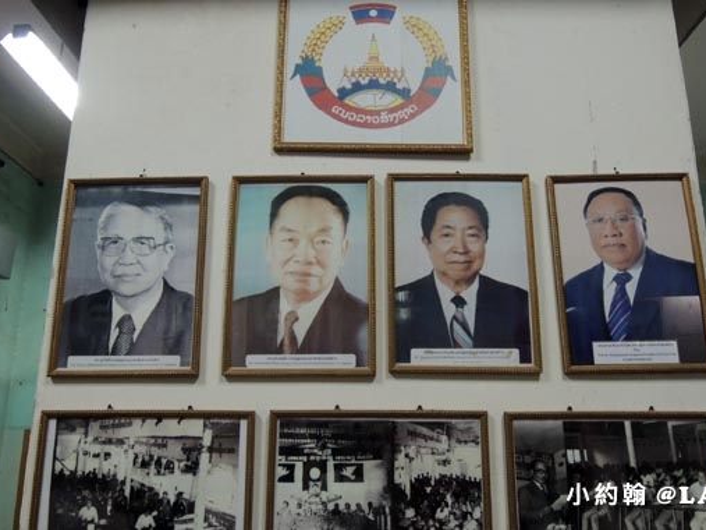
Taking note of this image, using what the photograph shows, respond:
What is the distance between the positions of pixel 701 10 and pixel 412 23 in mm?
1339

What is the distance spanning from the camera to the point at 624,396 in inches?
63.3

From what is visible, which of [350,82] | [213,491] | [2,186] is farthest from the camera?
[2,186]

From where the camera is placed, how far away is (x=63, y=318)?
169 centimetres

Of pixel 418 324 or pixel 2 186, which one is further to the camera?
pixel 2 186

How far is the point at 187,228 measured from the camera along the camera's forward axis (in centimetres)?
174

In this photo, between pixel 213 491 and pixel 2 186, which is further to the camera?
pixel 2 186

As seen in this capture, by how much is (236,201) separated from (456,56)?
0.82 metres

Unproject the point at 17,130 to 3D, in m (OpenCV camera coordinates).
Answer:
(-2.11, -0.85, 3.84)

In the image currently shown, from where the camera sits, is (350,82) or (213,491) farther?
(350,82)

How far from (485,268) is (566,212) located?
0.29m

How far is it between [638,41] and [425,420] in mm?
1352

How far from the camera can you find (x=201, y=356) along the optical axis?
1.66 metres

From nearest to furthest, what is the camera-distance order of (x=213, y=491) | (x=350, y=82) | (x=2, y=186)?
(x=213, y=491), (x=350, y=82), (x=2, y=186)

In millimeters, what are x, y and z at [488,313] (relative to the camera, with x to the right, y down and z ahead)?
(371, 132, 1658)

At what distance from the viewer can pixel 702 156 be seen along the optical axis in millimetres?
4134

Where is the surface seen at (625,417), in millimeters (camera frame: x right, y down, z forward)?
(718, 401, 1584)

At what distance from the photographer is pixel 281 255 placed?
1716mm

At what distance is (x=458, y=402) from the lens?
1618 mm

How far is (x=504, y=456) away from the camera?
157 centimetres

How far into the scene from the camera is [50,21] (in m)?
2.16

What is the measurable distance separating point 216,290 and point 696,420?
1.34 m

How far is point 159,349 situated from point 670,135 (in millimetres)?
1610
